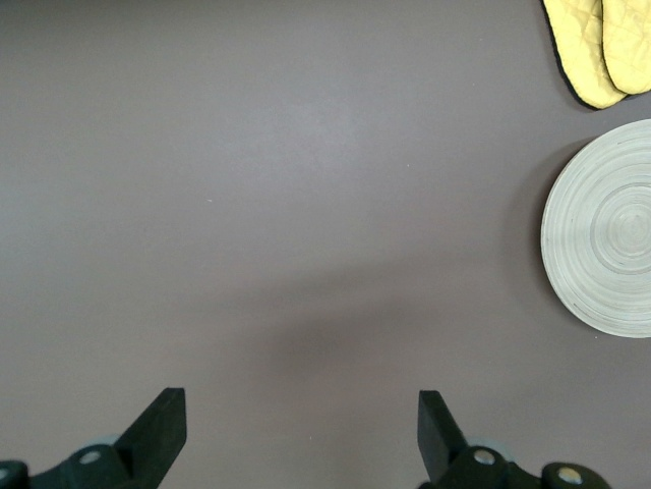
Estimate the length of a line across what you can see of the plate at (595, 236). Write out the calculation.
True span ≈ 26.7 cm
Edge pixels: (596, 139), (596, 328)
Apparent span = 328 - 139 = 189 px
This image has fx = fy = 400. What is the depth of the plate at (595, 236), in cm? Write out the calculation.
Distance = focal length × true span / apparent span = 400 × 26.7 / 189 = 56.5 cm
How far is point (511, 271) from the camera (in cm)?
57.0
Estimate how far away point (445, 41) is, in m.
0.524
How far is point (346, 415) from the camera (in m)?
0.595
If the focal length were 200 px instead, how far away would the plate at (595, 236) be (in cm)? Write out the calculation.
Distance = focal length × true span / apparent span = 200 × 26.7 / 189 = 28.3 cm
